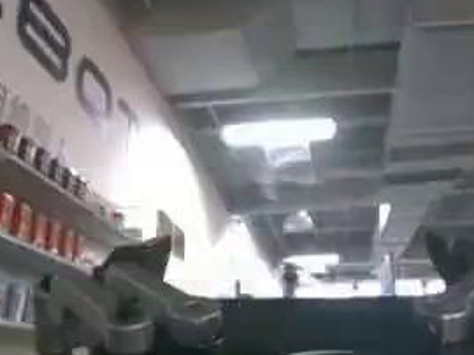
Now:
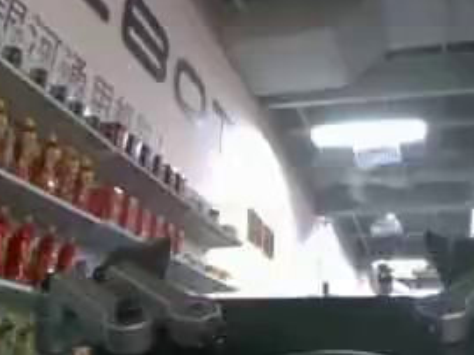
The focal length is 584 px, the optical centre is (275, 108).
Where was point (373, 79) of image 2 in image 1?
[284, 79]
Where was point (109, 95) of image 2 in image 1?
[3, 96]
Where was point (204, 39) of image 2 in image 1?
[110, 37]
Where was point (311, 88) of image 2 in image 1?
[223, 88]
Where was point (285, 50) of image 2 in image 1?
[193, 49]
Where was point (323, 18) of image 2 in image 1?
[232, 18]
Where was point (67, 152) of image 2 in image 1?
out of view
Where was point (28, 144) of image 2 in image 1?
out of view
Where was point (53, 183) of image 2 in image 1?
out of view
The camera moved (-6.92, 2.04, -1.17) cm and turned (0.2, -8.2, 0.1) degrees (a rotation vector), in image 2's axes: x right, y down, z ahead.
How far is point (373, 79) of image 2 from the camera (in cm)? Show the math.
Same point in image 1: (284, 79)
Lens distortion: small
Corrected for the turn = (284, 79) rotated by (-0.2, 8.2, -0.1) degrees = (368, 81)
Shift in x = 368 - 373 = -5 px, too small to triangulate
Depth: about 597.1 cm
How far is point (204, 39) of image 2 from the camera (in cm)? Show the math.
Same point in image 1: (110, 37)
Lens distortion: small
Corrected for the turn = (110, 37) rotated by (-0.2, 8.2, -0.1) degrees = (197, 41)
Shift in x = 197 - 204 = -7 px, too small to triangulate
Depth: about 481.8 cm
